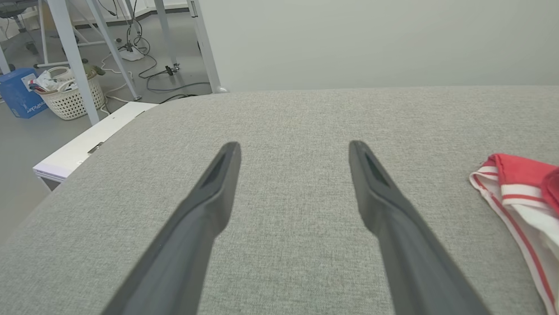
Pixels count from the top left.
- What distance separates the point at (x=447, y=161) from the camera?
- about 24.5 centimeters
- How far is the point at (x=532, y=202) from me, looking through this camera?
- about 17.9 centimeters
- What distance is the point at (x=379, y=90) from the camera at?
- about 38.5 centimeters
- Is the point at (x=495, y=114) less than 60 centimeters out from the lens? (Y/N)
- Y
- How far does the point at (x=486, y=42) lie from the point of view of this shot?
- about 49.7 centimeters
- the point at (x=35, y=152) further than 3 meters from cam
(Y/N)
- N
